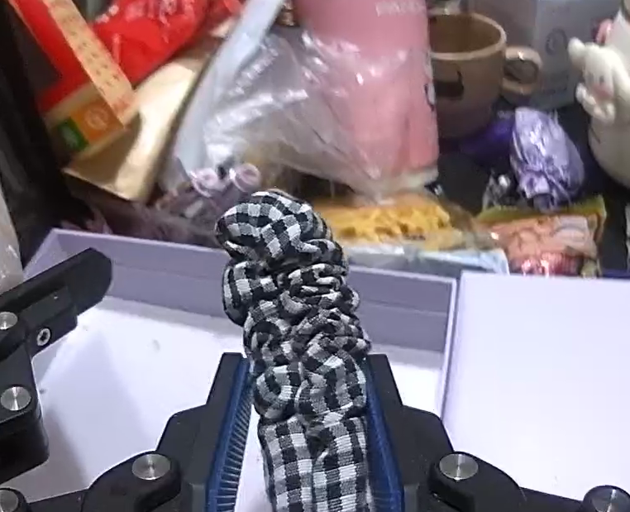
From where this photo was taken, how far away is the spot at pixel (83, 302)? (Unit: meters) It's 0.144 m away.
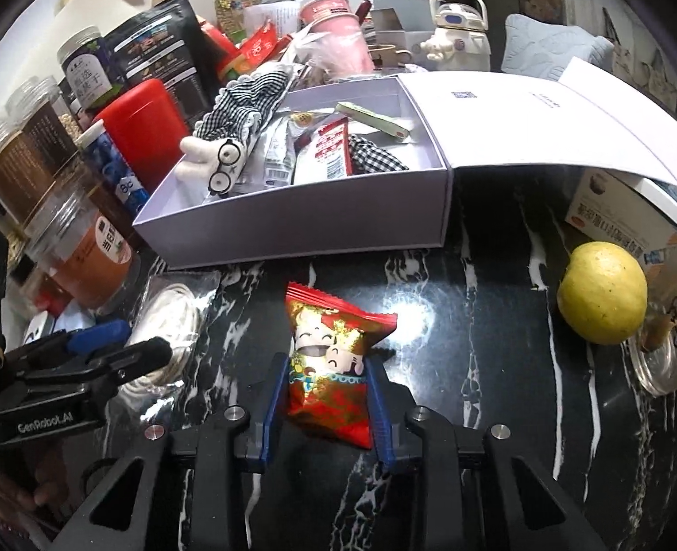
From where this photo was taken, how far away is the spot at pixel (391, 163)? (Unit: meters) It's 0.192 m away.
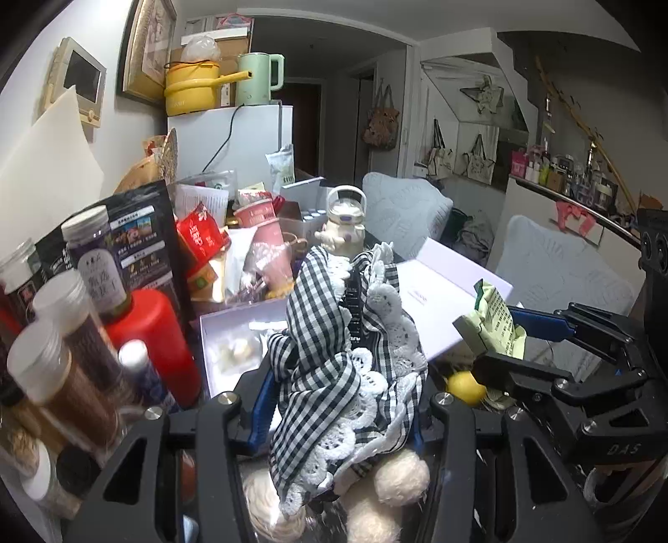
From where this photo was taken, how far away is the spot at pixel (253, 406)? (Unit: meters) It's 0.073 m away.
